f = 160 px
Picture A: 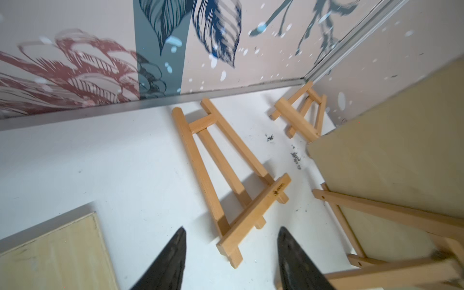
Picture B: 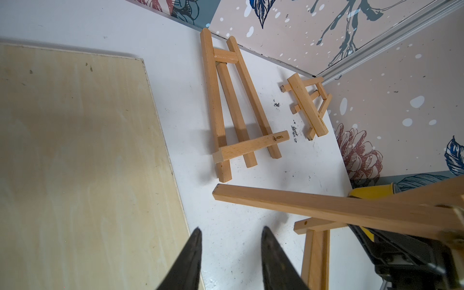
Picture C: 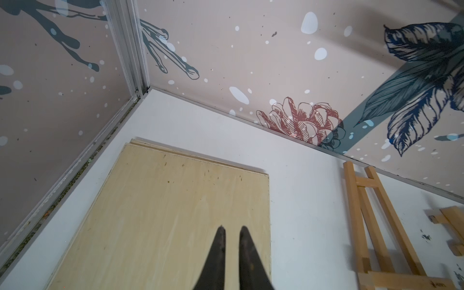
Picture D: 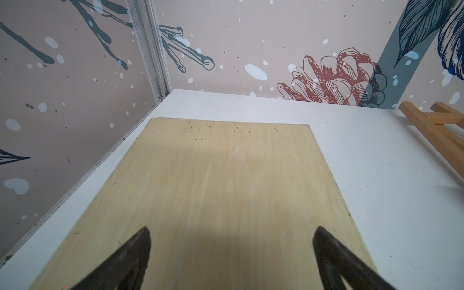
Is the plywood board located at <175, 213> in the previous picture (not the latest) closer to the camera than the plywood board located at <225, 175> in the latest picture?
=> Nope.
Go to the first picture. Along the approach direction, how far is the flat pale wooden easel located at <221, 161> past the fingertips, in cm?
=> 21.2
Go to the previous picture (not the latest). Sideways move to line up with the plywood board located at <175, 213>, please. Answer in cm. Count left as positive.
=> 9.5
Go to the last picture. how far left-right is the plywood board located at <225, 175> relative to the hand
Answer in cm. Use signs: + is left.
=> 0.7
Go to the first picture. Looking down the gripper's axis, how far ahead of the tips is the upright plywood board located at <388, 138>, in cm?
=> 13.5
